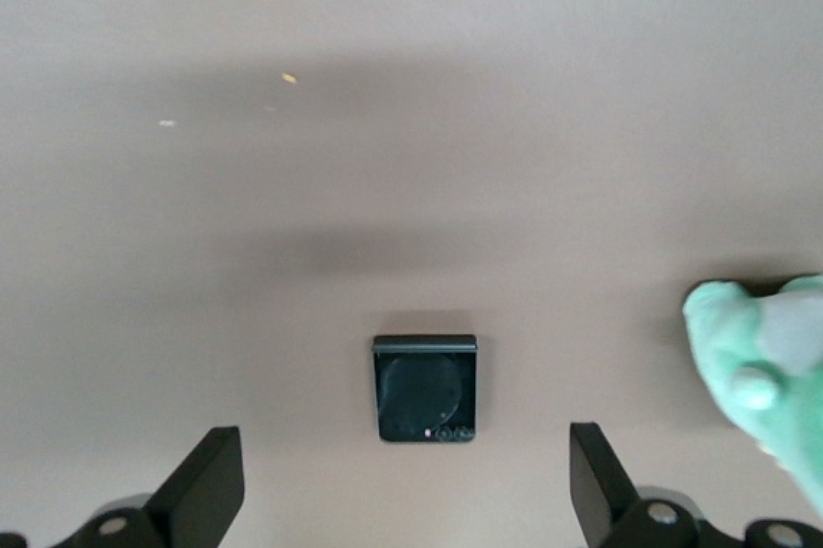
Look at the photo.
The left/right gap between the gripper fingers and the green plush seen at (799, 365) measures 0.19 meters to the right.
Moving straight along its axis, the tool tip reaches the level of the green plush seen at (799, 365) after 0.10 meters.
